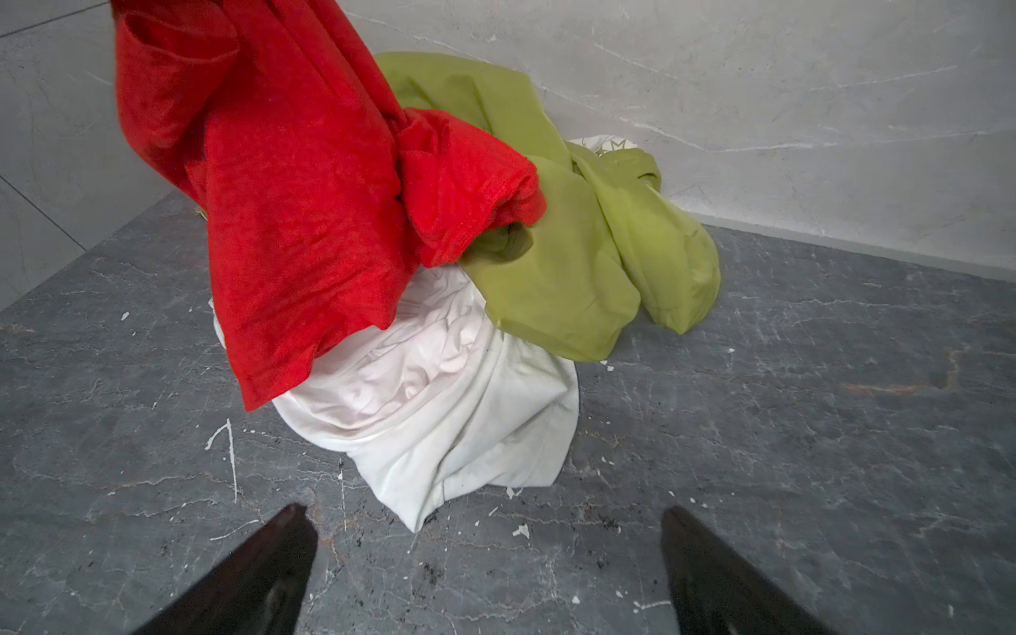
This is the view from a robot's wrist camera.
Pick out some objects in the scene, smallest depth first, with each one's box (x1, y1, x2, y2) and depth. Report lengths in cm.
- red shirt: [113, 0, 546, 410], 17.0 cm
- green shirt: [377, 53, 720, 361], 29.1 cm

